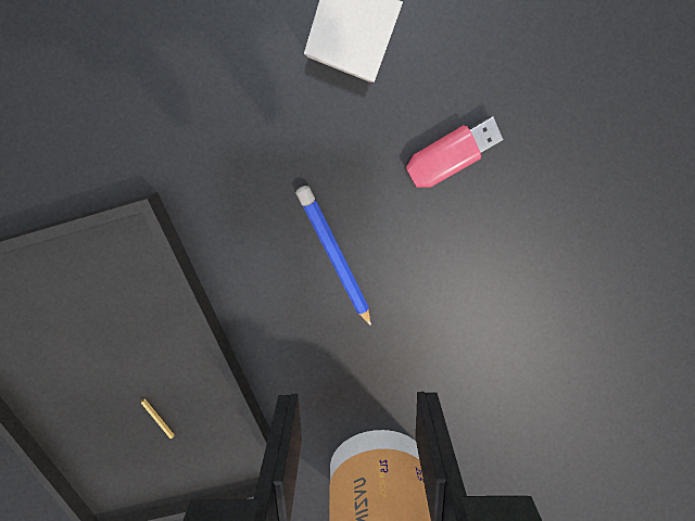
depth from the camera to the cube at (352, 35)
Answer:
6.0 inches
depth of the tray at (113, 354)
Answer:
9.3 inches
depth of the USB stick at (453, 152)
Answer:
7.5 inches
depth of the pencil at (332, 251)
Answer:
8.3 inches
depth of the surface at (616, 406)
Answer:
10.5 inches
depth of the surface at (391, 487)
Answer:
9.1 inches
